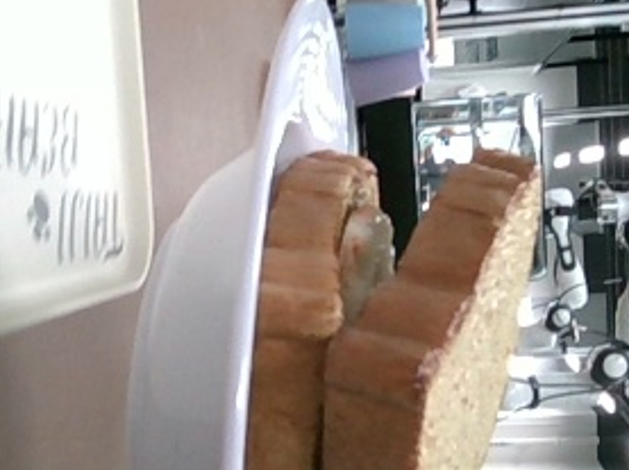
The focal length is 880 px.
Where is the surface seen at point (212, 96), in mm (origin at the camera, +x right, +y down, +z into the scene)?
(-75, -101, 649)

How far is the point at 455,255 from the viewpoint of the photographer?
18.8cm

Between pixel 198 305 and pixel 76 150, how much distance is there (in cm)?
23.7

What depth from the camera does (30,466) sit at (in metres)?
0.32

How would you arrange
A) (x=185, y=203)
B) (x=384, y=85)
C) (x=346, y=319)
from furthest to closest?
(x=384, y=85) → (x=185, y=203) → (x=346, y=319)

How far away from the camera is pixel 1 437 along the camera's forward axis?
29.9cm

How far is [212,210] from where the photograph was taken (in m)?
0.18

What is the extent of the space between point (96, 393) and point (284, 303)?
25.5 cm

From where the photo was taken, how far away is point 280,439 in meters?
0.16

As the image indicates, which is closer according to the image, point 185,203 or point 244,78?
point 185,203

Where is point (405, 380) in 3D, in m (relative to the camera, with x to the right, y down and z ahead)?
(0.016, 0.025, 0.151)

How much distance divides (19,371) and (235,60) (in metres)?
0.47

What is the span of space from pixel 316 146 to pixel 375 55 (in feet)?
3.37

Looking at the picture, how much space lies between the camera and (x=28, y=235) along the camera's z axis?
13.06 inches

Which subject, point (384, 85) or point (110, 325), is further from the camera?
point (384, 85)

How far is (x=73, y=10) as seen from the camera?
1.286 ft

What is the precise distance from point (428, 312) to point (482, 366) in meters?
0.04

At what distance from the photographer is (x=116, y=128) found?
436mm

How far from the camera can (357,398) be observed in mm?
154

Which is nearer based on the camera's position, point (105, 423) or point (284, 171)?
point (284, 171)

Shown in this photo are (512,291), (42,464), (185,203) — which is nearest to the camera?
(512,291)

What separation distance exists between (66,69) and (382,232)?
0.712ft

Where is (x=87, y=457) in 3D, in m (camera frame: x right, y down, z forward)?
(-0.099, 0.097, 0.374)
